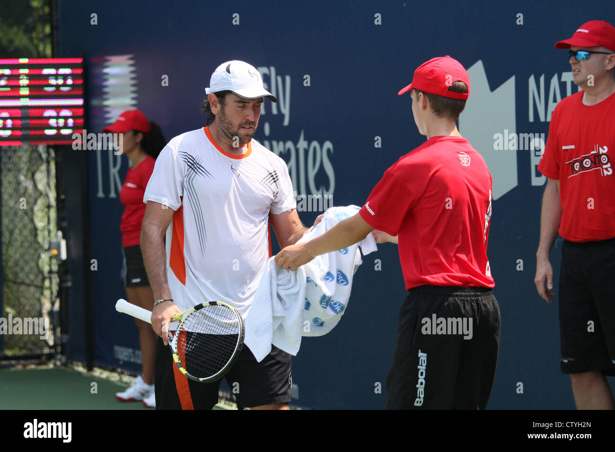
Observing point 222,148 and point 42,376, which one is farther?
point 42,376

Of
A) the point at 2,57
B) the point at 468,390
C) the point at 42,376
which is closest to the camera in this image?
the point at 468,390

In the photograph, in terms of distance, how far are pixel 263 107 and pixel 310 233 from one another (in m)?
3.70

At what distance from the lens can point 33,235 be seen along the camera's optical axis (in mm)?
15273

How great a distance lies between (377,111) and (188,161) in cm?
304

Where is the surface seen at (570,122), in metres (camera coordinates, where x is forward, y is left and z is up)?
(7.57, -1.28, 0.51)

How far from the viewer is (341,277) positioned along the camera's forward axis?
7449mm

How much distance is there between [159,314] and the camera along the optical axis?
21.8 feet

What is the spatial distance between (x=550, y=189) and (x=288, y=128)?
324cm

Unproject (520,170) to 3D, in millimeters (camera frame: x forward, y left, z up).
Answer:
(8680, -1190, 308)

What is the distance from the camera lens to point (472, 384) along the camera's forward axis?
608 cm

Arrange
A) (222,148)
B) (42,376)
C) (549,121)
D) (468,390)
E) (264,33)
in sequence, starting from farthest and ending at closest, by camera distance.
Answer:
(42,376), (264,33), (549,121), (222,148), (468,390)

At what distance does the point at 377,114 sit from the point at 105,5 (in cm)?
509

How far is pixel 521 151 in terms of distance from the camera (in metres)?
8.66

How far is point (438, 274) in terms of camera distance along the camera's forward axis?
5898 millimetres

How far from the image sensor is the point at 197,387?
22.6ft

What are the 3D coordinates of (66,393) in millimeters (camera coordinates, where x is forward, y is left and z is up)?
(13039, 2021, -1406)

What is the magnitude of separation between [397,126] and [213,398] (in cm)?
318

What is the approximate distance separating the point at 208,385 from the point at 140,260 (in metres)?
4.97

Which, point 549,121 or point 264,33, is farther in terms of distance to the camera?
point 264,33

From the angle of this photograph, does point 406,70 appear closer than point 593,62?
No

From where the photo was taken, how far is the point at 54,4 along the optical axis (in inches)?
594

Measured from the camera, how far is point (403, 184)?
5914 mm
